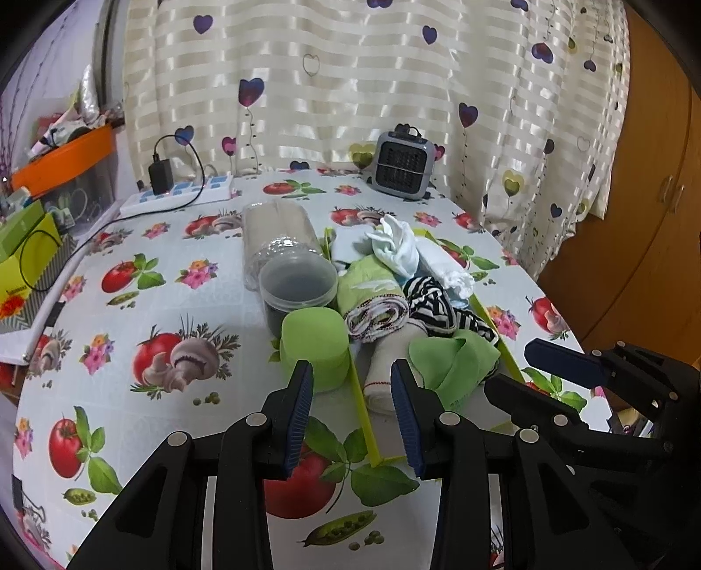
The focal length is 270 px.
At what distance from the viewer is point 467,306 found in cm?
28.5

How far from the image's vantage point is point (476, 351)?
7.86 inches

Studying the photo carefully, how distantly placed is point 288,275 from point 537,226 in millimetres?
951

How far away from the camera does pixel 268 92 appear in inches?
16.17

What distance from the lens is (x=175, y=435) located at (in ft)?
0.210

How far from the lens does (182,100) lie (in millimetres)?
366

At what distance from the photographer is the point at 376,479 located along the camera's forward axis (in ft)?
0.557

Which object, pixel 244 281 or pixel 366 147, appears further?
pixel 366 147

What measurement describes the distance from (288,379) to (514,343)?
0.842 feet

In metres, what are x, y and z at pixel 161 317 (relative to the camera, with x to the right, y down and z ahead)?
(-0.210, 0.021, 0.249)

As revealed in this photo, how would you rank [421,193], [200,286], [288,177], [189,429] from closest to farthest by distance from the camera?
[189,429]
[200,286]
[421,193]
[288,177]

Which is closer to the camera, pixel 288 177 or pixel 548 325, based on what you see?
pixel 548 325

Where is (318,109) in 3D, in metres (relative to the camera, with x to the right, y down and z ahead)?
(-0.067, -0.402, 0.473)

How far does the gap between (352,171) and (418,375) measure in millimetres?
565

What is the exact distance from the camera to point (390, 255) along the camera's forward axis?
253 mm

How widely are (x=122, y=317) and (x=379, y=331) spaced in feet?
0.977

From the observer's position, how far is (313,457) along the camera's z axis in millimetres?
178

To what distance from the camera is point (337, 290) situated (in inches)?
9.76

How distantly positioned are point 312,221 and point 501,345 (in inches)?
12.77

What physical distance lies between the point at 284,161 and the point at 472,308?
52.2 cm

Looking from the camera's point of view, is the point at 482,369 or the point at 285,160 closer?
the point at 482,369

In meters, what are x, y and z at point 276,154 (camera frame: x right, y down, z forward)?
(-0.169, -0.328, 0.540)

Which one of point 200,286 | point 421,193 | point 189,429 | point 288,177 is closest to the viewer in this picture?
point 189,429
